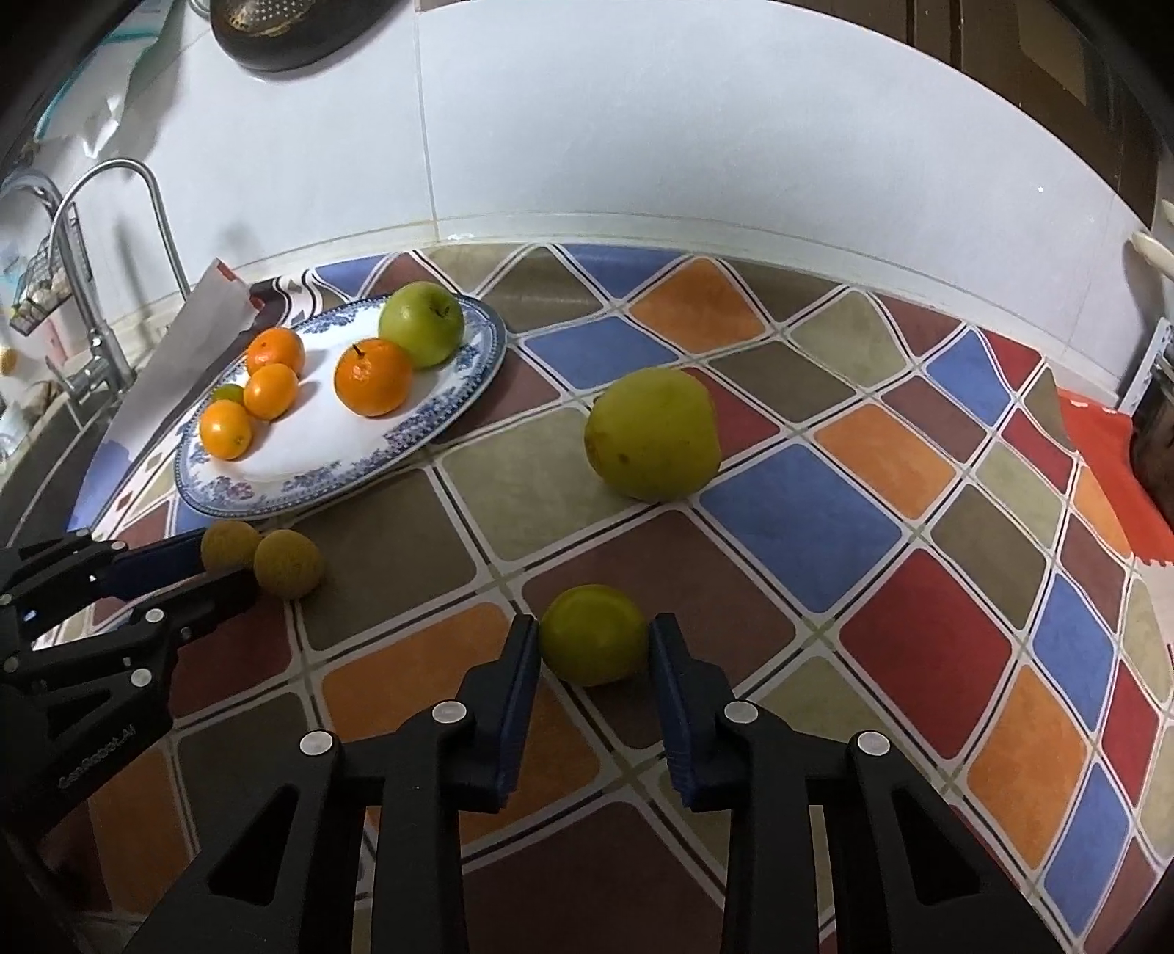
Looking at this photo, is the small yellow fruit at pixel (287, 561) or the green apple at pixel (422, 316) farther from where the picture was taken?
It's the green apple.
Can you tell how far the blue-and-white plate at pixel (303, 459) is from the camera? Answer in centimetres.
I'd say 19.1 cm.
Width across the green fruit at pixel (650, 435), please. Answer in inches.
1.8 in wide.
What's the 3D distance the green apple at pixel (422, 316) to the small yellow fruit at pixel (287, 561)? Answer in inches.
I get 5.6 in.
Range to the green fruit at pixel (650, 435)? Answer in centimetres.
The depth is 14.4 cm.
